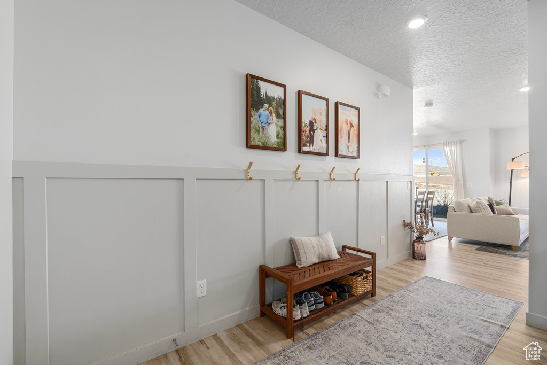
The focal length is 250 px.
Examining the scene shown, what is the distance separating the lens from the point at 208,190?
182 centimetres

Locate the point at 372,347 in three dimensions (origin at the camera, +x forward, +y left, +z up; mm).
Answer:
(1684, -663, -1104)

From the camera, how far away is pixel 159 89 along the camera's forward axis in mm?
1640

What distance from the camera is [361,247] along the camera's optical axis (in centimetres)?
292

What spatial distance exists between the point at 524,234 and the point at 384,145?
3.42 meters

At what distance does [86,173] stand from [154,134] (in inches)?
17.1

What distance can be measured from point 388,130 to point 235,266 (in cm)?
262

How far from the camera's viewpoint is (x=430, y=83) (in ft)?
11.6

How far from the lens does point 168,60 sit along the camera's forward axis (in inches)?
65.9

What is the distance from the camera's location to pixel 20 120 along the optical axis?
1248 mm

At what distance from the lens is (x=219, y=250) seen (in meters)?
1.88

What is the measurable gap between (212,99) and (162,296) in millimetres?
1397

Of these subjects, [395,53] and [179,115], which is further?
[395,53]

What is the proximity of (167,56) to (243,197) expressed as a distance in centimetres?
111

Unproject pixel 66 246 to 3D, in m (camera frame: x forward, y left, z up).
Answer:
(1.36, 1.12, -0.35)

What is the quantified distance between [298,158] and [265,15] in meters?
1.25

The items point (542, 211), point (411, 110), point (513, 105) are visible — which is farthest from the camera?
point (513, 105)

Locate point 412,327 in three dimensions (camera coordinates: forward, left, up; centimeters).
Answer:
(190, -105, -110)

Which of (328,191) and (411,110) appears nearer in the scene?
(328,191)

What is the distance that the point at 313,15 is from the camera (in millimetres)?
2121

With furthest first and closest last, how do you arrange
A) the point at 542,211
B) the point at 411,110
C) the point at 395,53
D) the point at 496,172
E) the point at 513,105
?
the point at 496,172, the point at 513,105, the point at 411,110, the point at 395,53, the point at 542,211

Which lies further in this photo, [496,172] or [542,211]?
[496,172]

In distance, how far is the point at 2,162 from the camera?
108cm
